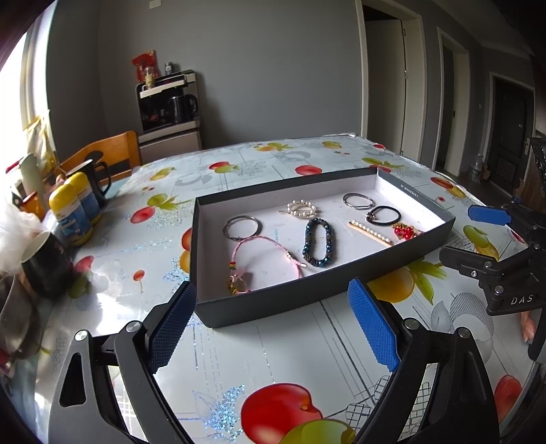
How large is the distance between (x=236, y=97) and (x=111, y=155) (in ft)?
3.14

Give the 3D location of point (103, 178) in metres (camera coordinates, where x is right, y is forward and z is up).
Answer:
(-0.611, 0.559, 0.171)

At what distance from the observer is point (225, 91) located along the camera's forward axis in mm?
1168

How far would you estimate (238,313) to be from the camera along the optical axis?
0.489ft

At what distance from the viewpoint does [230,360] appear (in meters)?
0.13

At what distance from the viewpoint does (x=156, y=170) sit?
1.713ft

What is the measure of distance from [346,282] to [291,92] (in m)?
1.49

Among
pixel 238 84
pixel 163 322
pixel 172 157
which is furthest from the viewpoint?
pixel 238 84

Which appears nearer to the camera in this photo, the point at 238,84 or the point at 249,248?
the point at 249,248

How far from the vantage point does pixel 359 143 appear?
0.60 metres

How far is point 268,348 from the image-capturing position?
0.14 meters

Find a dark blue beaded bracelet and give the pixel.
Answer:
[319,243]

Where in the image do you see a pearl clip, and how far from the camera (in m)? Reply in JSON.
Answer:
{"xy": [370, 232], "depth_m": 0.235}

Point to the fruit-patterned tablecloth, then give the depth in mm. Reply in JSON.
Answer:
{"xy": [259, 359], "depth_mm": 134}

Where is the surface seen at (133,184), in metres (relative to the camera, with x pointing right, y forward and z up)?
(-0.368, 0.457, 0.109)

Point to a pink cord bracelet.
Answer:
[263, 249]

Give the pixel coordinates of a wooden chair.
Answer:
(106, 157)

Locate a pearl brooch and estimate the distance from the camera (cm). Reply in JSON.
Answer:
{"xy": [302, 208], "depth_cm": 29.2}

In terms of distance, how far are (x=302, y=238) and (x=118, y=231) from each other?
0.980 ft

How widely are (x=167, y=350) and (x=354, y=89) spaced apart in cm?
184.5

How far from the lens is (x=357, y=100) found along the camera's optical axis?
140.1 cm

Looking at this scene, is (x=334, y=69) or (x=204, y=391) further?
(x=334, y=69)

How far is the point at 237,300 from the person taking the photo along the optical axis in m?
0.14
